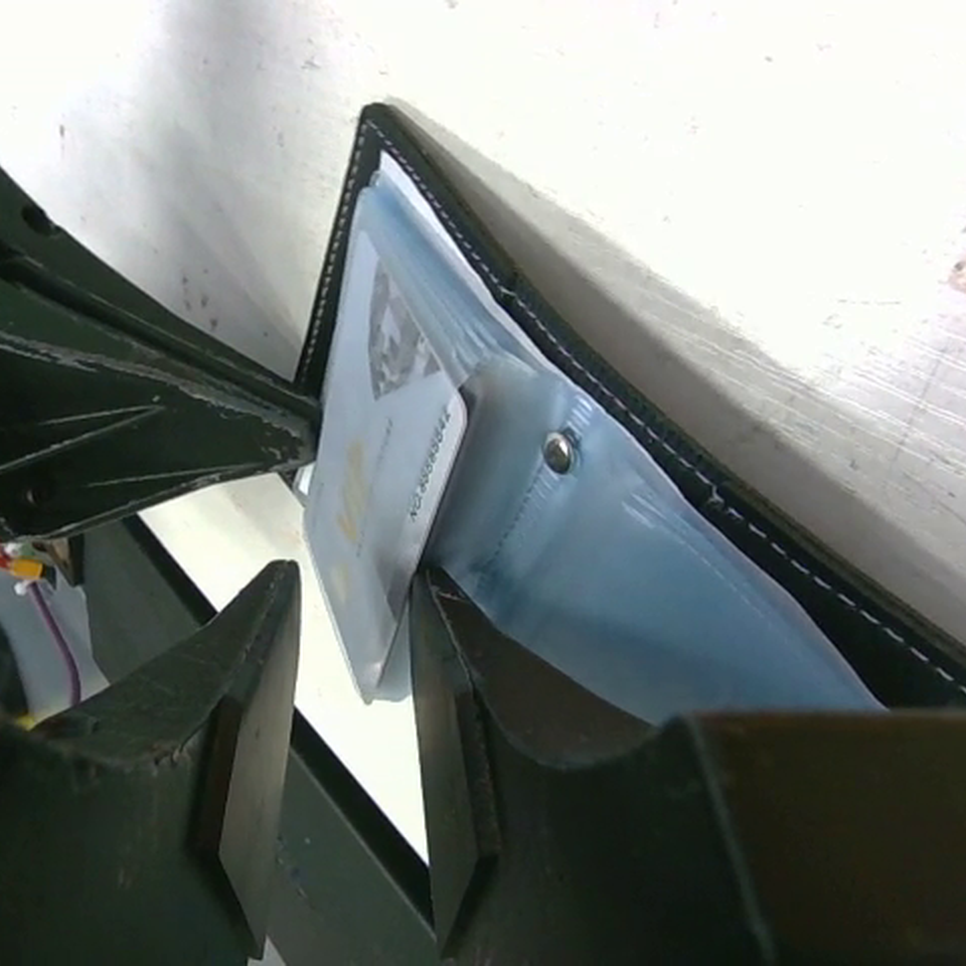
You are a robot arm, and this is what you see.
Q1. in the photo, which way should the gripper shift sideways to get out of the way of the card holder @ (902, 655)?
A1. left

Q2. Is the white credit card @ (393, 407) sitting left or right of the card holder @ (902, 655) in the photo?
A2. left

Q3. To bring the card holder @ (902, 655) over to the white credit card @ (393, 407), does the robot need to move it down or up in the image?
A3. up

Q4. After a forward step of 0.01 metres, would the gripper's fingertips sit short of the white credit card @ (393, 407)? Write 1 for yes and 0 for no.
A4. 1

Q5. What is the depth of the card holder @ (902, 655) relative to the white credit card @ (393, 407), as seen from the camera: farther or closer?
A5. closer

